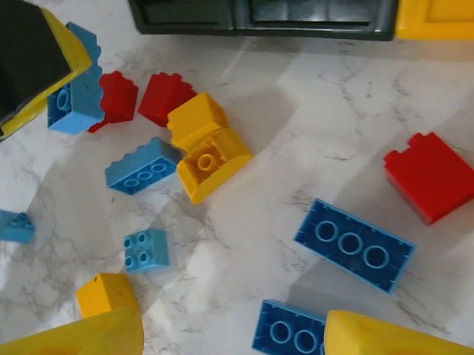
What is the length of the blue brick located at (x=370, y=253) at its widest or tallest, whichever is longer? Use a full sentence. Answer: Measured along its longest side, the blue brick located at (x=370, y=253) is about 0.063 m.
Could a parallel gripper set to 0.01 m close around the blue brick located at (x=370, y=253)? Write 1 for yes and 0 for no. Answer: 0
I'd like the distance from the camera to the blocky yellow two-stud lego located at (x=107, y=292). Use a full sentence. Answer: From the look of it, the blocky yellow two-stud lego located at (x=107, y=292) is 0.267 m from the camera.
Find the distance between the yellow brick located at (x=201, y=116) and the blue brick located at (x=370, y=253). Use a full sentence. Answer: The distance of the yellow brick located at (x=201, y=116) from the blue brick located at (x=370, y=253) is about 0.159 m.
